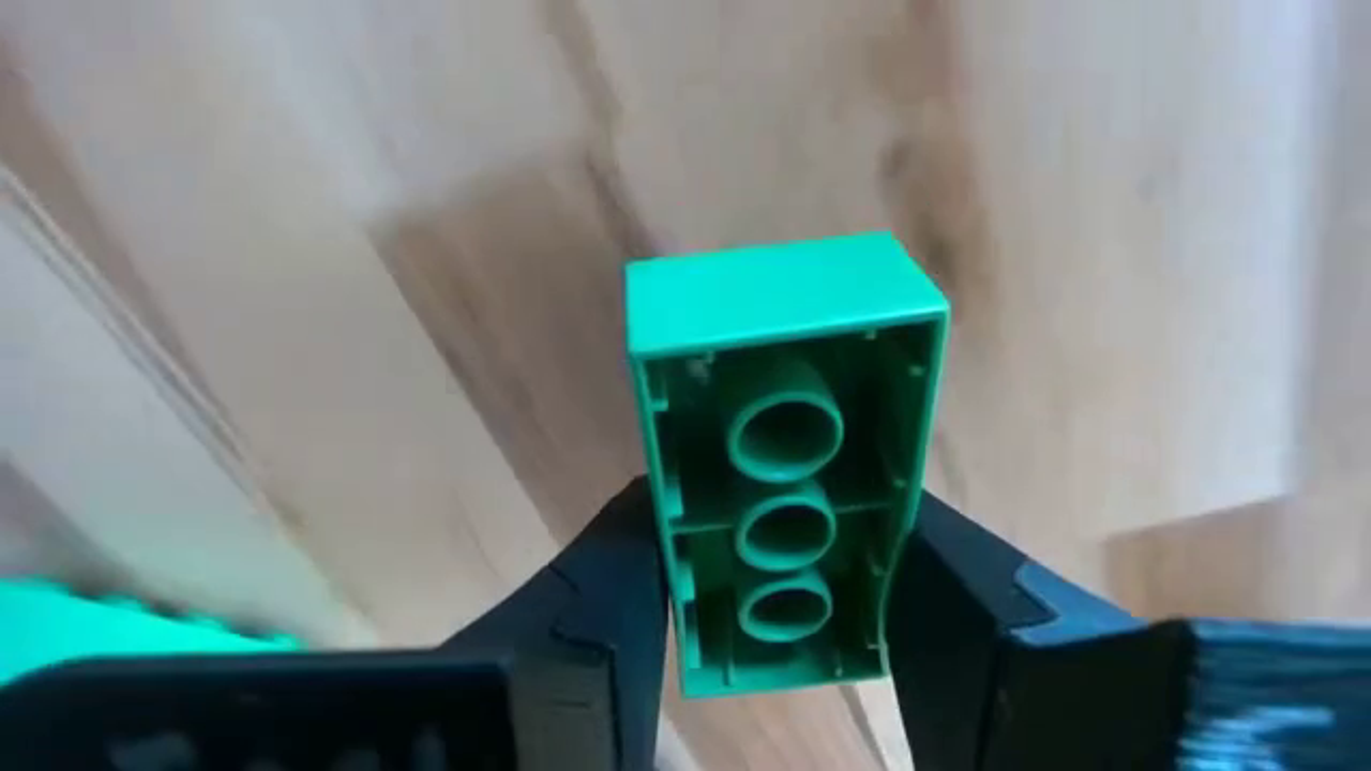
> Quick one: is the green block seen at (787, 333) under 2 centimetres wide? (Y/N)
N
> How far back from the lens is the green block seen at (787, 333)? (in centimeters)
approximately 6.8 centimetres
